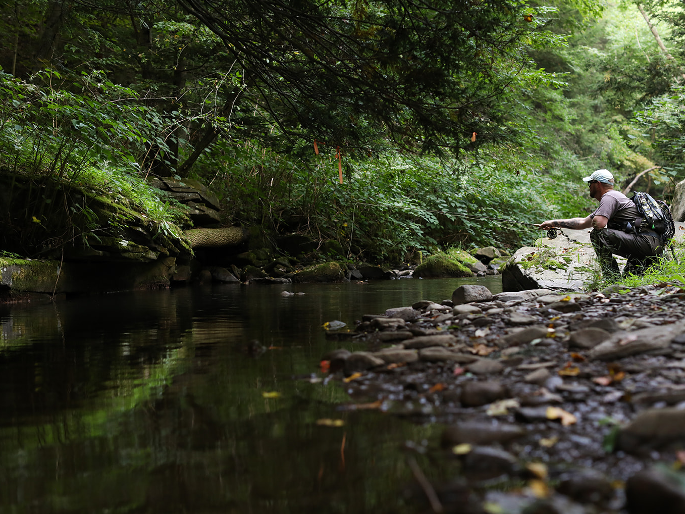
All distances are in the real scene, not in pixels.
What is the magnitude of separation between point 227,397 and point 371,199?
11725mm

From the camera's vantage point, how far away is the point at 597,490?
1.40 metres

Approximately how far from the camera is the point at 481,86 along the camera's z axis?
17.4 feet

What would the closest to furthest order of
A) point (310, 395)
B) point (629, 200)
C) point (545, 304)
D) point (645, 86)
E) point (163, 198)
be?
point (310, 395)
point (545, 304)
point (629, 200)
point (163, 198)
point (645, 86)

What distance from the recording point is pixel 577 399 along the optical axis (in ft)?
6.75

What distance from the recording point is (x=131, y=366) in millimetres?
3450

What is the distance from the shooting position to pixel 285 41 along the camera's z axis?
5.54 metres

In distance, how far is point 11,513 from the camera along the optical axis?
1.56 meters

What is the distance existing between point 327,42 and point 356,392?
142 inches

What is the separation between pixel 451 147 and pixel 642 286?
211cm

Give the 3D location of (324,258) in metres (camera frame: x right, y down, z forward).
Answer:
(-0.39, 0.04, 12.99)

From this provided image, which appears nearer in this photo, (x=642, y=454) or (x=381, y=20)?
(x=642, y=454)

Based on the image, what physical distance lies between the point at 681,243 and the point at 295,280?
687 centimetres

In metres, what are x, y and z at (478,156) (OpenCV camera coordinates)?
(1.35, -1.00, 5.77)

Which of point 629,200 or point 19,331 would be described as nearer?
point 19,331

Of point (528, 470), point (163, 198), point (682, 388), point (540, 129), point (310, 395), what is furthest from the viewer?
point (540, 129)

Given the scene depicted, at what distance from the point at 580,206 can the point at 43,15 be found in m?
16.4

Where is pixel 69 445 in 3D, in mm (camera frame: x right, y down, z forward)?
(-950, 658, 2074)

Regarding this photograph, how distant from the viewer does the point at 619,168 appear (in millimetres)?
26187

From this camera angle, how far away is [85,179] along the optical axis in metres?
8.17

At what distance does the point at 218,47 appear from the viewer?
34.3ft

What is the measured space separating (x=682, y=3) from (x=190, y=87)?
14157mm
